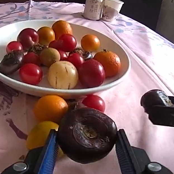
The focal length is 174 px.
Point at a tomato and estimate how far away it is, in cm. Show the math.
Position in the image: (94, 102)
Opposite edges: (84, 98), (105, 105)
Size in the image = √((105 - 84)² + (105 - 98)²) = 22 px
Actual size ≈ 2.6 cm
Distance = focal length · actual size / size in the image = 174 · 2.6 / 22 = 20.6 cm
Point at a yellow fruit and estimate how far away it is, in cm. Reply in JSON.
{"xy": [41, 137], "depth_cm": 14.0}
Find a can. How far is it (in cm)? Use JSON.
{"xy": [94, 7], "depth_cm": 55.3}
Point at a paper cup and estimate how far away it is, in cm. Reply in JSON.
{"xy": [113, 8], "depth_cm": 56.4}
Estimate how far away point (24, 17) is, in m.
0.483
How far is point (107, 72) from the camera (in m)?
0.265
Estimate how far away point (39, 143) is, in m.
0.138
